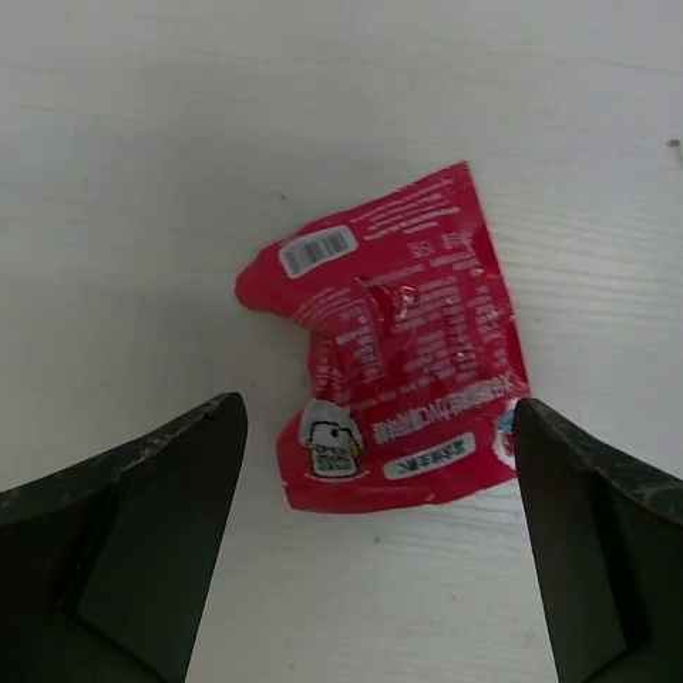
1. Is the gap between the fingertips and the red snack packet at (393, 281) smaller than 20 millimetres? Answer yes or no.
no
